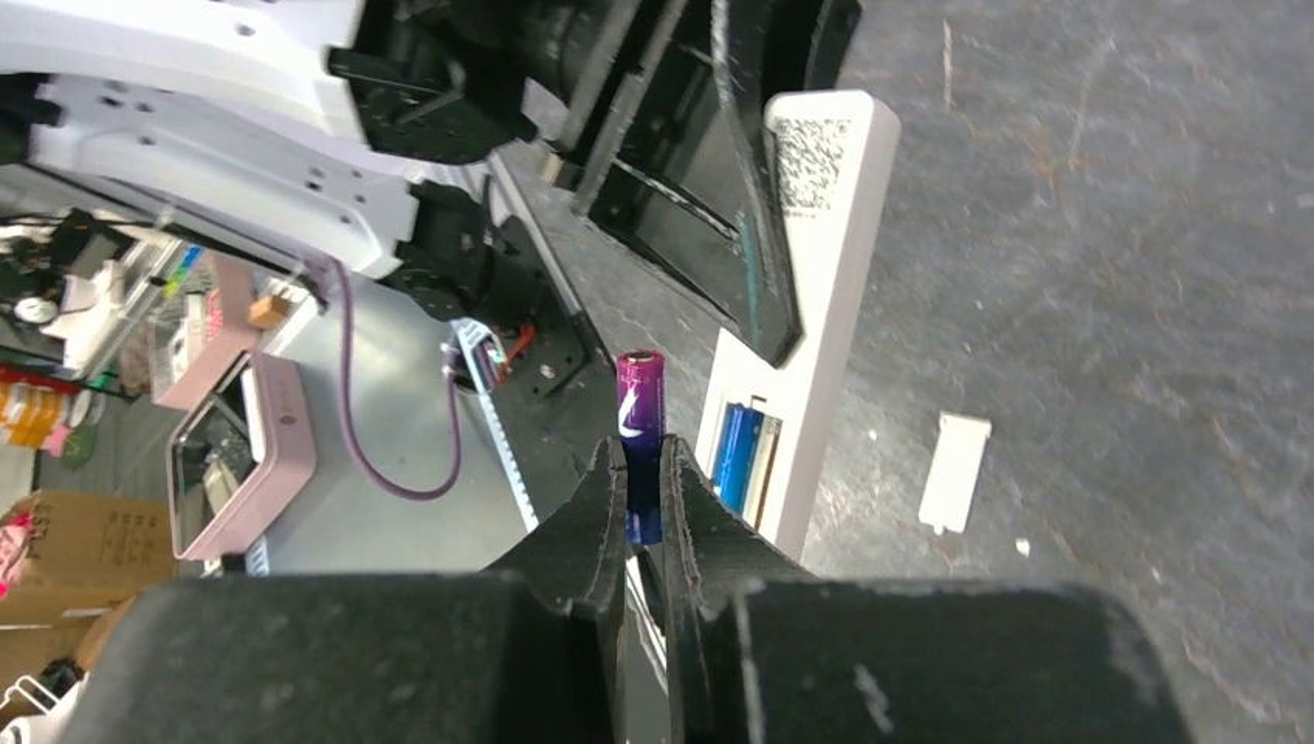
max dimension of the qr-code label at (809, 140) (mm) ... 26
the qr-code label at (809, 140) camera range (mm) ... 186
